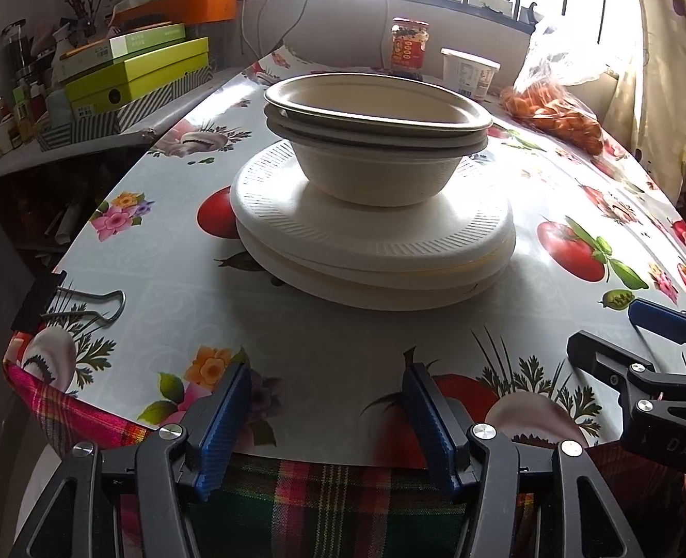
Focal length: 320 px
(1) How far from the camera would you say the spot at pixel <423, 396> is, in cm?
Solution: Depth: 9 cm.
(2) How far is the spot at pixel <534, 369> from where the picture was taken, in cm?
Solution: Looks like 13 cm.
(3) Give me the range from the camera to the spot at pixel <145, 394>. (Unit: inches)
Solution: About 4 in.
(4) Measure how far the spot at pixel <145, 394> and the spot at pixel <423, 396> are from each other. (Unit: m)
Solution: Around 0.11 m, point to point.
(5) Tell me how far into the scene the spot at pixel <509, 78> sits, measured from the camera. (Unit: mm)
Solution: About 619 mm.
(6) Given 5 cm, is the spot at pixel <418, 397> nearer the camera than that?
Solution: No.
